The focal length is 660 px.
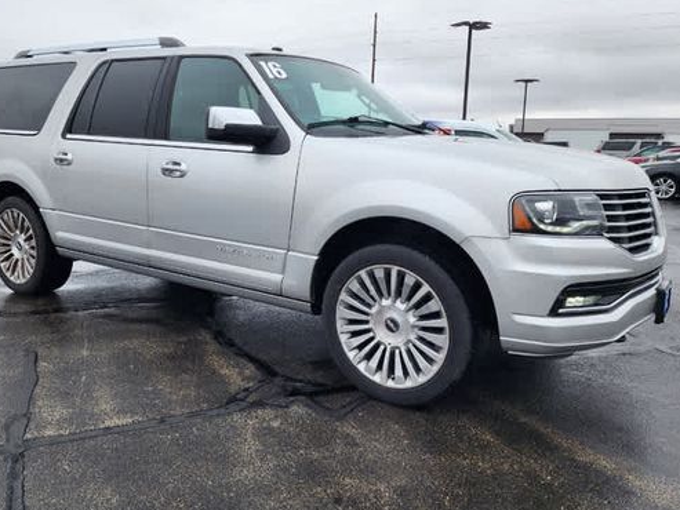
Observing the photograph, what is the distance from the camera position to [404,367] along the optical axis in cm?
350

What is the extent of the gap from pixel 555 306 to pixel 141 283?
4268 millimetres

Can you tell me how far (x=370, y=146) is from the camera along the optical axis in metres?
3.57

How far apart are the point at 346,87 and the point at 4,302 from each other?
3324mm

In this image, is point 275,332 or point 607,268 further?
point 275,332

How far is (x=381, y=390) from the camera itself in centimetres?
352

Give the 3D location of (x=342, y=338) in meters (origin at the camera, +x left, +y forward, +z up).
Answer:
(-0.01, 3.64, -0.46)

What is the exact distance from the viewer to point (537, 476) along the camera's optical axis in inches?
111

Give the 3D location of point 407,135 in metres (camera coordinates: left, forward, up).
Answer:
(-0.41, 4.04, 0.73)

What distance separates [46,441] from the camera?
2938 millimetres

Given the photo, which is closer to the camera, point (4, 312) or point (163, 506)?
point (163, 506)

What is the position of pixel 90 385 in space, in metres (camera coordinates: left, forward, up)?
(1.40, 3.62, -0.73)

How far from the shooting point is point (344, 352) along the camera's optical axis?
3.63 m

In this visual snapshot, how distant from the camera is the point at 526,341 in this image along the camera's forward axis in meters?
3.16

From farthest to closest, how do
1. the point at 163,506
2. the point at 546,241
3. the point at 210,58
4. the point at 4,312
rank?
1. the point at 4,312
2. the point at 210,58
3. the point at 546,241
4. the point at 163,506

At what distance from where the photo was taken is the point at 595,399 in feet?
12.2

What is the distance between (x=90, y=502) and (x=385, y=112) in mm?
3128

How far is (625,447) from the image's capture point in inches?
124

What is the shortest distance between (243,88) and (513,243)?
200cm

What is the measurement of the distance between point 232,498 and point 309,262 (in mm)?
1494

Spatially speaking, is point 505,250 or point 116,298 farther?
point 116,298

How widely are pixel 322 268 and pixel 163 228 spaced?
123 cm

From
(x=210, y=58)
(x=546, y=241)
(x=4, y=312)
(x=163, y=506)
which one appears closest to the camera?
(x=163, y=506)
